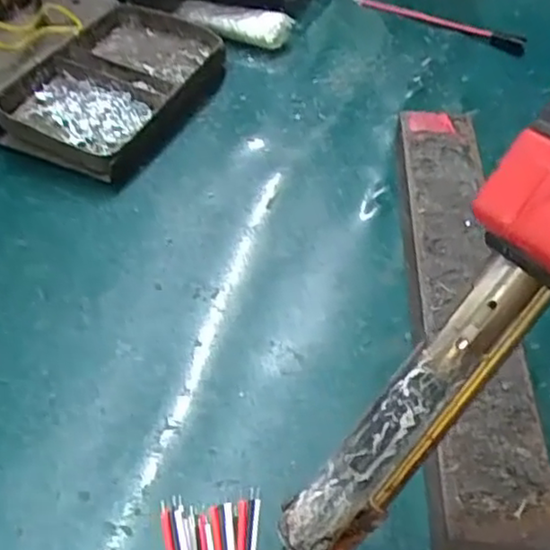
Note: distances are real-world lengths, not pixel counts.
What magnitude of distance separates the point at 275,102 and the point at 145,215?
0.100 meters

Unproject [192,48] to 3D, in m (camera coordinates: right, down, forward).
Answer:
(-0.042, -0.116, 0.346)

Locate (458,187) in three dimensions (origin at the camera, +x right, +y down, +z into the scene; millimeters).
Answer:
(72, -34, 265)

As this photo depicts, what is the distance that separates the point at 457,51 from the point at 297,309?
0.680 ft

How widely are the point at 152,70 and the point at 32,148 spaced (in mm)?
78

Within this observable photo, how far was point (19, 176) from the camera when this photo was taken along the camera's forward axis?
28.7cm

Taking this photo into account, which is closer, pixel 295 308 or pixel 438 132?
pixel 295 308

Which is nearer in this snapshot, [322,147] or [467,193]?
[467,193]

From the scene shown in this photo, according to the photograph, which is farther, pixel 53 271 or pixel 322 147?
pixel 322 147

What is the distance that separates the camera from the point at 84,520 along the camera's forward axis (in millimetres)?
189

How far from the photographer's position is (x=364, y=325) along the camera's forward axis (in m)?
0.241

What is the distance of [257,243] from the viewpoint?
266 millimetres

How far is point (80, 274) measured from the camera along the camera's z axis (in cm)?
25.3

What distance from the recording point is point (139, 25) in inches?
13.95

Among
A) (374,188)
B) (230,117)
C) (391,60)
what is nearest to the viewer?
(374,188)

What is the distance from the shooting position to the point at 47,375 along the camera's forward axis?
0.221 metres

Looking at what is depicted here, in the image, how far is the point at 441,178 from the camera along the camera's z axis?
10.57 inches

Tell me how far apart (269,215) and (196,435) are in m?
0.104

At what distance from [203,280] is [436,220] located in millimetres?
90

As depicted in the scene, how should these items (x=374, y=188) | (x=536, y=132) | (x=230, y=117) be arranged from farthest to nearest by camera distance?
(x=230, y=117)
(x=374, y=188)
(x=536, y=132)

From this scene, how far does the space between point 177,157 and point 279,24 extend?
111 mm

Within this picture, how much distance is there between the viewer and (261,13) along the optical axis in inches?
14.09

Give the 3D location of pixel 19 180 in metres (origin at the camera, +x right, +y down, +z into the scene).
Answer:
(-0.109, -0.040, 0.285)
